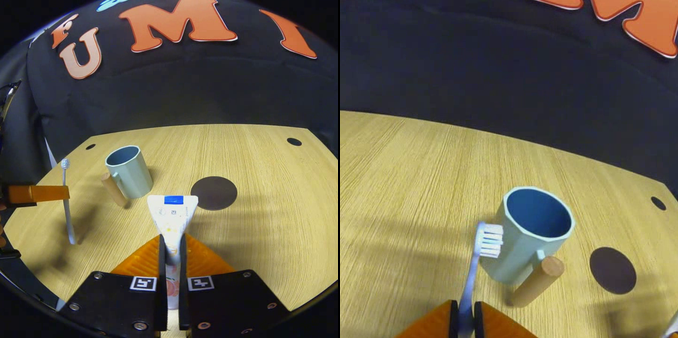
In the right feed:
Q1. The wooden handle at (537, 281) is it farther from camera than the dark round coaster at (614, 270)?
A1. no

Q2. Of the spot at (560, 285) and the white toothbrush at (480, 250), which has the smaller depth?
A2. The white toothbrush at (480, 250) is closest.

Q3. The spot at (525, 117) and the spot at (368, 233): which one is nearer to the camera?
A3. The spot at (368, 233) is closest.

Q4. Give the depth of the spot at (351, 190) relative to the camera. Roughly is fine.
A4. It's 12in away.

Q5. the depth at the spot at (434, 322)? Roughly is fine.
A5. About 4in.

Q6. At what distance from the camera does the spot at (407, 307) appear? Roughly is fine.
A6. 7in from the camera.

